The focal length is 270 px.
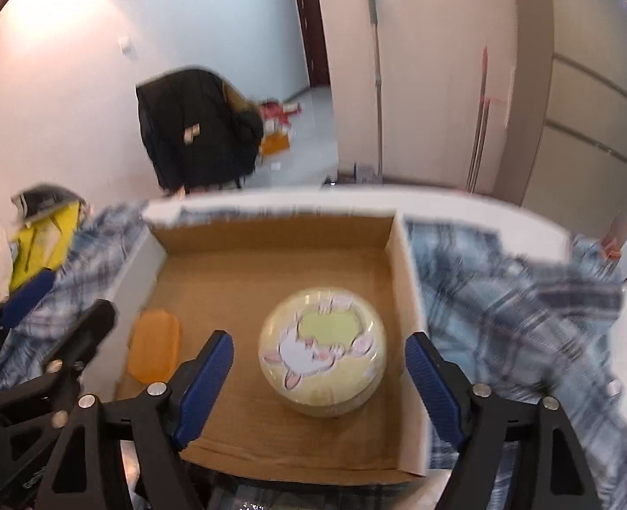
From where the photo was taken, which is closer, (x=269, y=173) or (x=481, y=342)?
(x=481, y=342)

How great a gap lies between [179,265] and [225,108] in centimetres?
114.0

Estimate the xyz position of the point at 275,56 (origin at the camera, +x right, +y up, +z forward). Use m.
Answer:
(-0.475, 2.434, 2.626)

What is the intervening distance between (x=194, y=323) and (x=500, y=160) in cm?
153.6

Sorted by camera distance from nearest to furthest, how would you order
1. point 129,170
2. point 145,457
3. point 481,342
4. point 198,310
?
point 145,457
point 481,342
point 198,310
point 129,170

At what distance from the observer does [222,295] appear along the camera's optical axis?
0.220 m

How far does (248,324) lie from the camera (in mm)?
199

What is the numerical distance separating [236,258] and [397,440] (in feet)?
0.659

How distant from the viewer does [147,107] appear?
98.9 centimetres

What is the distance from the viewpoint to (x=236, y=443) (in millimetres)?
140

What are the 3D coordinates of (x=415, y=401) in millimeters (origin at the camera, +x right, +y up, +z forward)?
(55, -78, 121)

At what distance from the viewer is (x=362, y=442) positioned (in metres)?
0.133

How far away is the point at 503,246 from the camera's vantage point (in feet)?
0.714

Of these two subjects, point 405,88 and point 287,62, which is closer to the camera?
point 405,88

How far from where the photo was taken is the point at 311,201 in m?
0.305

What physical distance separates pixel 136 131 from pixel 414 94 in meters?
1.730

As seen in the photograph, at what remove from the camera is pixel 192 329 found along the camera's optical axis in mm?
201

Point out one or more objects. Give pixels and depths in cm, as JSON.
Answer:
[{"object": "cardboard tray", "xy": [408, 277], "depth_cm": 16.4}, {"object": "round tin", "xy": [323, 350], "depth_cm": 13.1}, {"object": "lidded box", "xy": [154, 347], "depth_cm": 17.2}]
